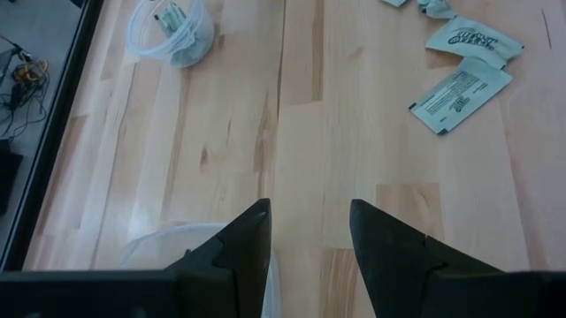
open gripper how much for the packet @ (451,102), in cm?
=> 3.3 centimeters
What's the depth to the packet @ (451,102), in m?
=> 0.211 meters
